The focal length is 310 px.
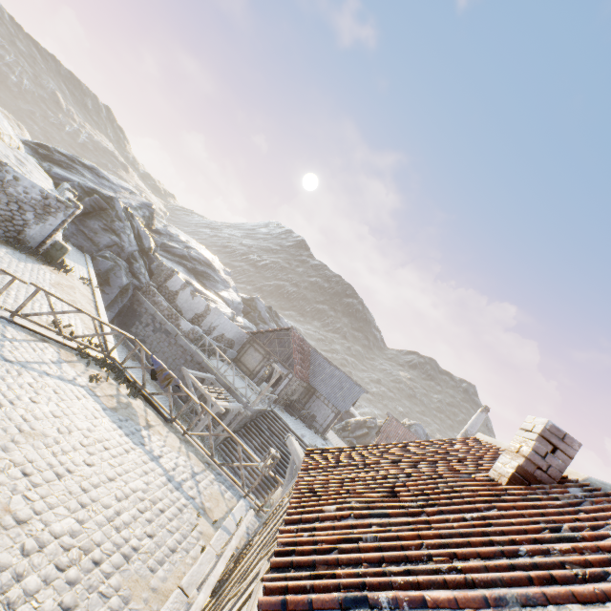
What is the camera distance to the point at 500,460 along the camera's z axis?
16.0ft

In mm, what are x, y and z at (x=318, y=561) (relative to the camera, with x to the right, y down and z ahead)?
(125, 2493, 2971)

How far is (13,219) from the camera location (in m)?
13.5

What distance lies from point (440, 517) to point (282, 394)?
75.0 ft

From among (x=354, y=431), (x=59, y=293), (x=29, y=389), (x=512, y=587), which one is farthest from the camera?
(x=354, y=431)

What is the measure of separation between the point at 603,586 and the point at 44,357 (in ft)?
37.9

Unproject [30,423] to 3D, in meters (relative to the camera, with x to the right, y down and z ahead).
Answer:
(-5.76, 2.46, 6.39)

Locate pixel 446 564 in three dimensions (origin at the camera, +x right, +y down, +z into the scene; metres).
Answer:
(1.28, 2.35, 2.77)

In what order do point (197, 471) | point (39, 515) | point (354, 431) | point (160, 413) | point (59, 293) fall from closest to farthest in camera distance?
point (39, 515) → point (197, 471) → point (160, 413) → point (59, 293) → point (354, 431)

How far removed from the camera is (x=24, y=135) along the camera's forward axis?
74.7 metres

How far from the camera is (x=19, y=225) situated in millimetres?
13820

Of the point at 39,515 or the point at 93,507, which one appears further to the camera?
the point at 93,507

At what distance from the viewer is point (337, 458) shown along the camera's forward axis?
6629 mm

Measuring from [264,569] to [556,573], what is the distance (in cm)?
297

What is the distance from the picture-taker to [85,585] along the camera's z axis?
4613 mm

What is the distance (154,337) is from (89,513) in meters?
18.9

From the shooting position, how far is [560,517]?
3396 mm

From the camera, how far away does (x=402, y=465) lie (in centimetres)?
586

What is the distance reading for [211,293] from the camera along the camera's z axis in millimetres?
35844

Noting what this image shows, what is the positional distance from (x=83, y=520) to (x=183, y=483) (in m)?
3.13

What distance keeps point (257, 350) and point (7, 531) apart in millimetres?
22966

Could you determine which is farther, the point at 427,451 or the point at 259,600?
the point at 427,451

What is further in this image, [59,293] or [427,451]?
[59,293]
